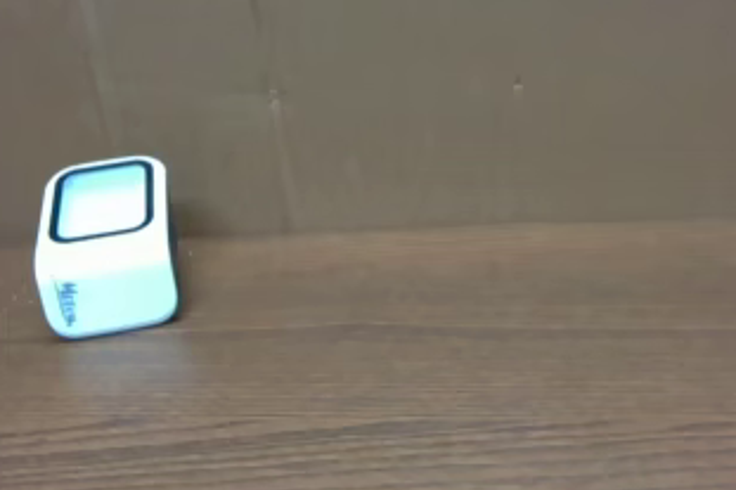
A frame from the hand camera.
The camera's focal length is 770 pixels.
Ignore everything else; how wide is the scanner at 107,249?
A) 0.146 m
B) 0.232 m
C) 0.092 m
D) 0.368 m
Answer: C
